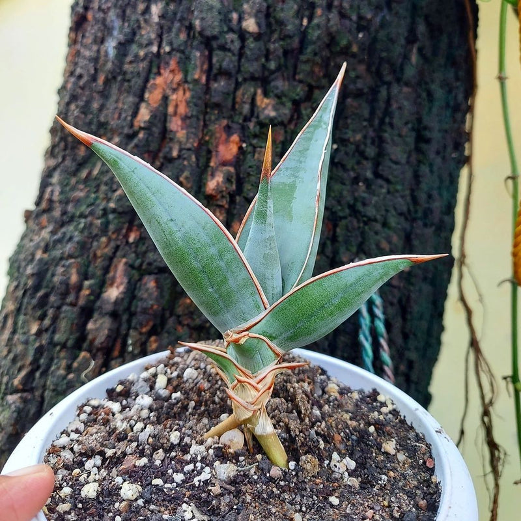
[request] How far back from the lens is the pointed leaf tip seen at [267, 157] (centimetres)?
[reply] About 20 cm.
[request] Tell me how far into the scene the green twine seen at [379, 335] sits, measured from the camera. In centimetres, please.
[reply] About 30 cm.
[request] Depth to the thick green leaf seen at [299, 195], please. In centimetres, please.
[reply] About 25 cm.
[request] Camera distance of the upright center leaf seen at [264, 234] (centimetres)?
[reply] About 22 cm.
